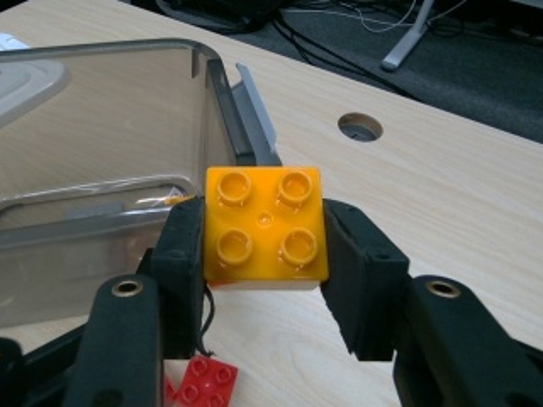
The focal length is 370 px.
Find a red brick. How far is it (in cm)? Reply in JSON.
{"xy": [207, 382], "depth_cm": 23.0}
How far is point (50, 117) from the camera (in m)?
0.292
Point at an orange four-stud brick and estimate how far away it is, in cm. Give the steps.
Pixel: (262, 226)
Edge pixels: (266, 167), (266, 280)
Size in pixels = 280 - 167 = 113 px
True size ≈ 3.1 cm
Depth = focal length × true size / size in pixels = 370 × 3.1 / 113 = 10.2 cm
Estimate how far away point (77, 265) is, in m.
0.199
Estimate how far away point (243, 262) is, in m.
0.092
